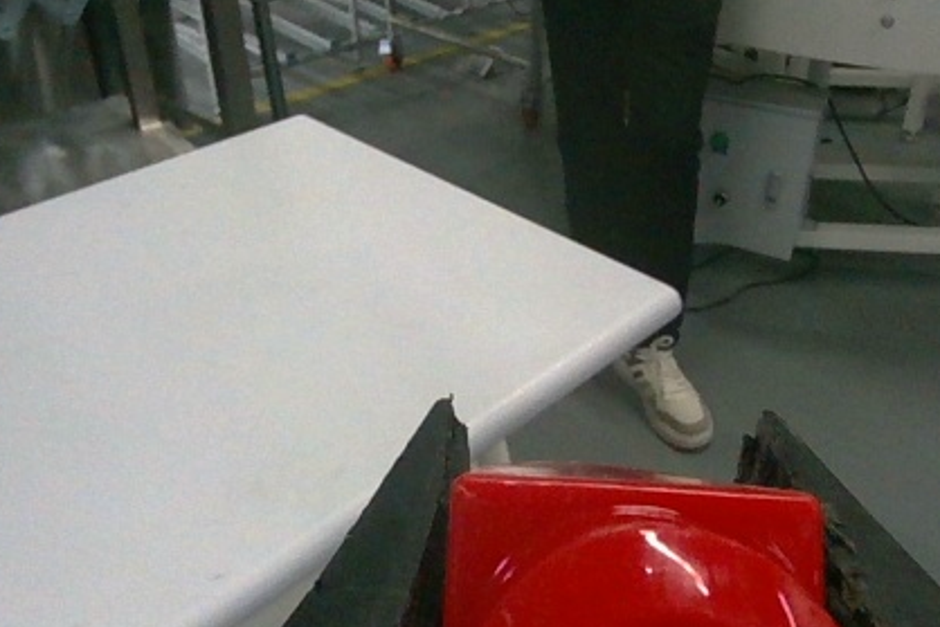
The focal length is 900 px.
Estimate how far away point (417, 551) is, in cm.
7.1
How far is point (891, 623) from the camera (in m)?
0.069
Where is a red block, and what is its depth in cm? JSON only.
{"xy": [653, 625], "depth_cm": 6.2}
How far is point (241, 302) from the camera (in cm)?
64.8
